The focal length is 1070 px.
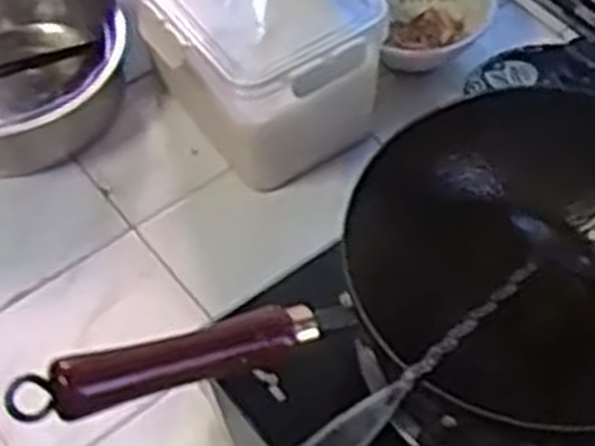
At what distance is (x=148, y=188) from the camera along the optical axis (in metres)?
0.92

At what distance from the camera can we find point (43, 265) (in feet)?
2.91

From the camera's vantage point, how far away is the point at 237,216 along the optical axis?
0.90 meters

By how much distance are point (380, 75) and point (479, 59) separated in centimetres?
9.3

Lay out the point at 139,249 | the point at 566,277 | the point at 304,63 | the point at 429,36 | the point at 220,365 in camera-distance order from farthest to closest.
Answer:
the point at 429,36 > the point at 139,249 > the point at 304,63 > the point at 566,277 > the point at 220,365

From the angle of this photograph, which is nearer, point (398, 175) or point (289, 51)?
point (398, 175)

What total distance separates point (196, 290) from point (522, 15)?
1.339 feet

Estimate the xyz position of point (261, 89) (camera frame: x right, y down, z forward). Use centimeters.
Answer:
(-2.7, -10.2, 81.1)

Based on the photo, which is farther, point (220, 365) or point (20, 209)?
point (20, 209)

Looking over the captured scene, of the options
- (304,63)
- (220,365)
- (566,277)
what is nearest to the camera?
(220,365)

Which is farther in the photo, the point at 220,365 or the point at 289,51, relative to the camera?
the point at 289,51

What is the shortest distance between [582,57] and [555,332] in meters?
0.27

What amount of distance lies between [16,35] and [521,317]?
0.58 metres

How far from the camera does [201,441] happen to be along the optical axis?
0.79 metres

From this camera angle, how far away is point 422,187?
76.0 cm

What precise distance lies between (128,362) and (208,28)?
39.9 cm

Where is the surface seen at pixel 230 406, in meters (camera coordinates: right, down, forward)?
(-0.046, 0.127, 0.738)

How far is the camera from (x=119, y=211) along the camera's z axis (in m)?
0.92

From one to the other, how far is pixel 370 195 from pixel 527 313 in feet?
0.46

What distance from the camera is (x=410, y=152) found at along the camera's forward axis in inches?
29.27

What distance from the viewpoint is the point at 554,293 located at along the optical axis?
70.5 cm

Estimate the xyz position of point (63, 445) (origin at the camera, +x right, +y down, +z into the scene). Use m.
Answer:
(-0.174, 0.165, 0.798)

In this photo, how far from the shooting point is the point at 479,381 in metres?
0.71
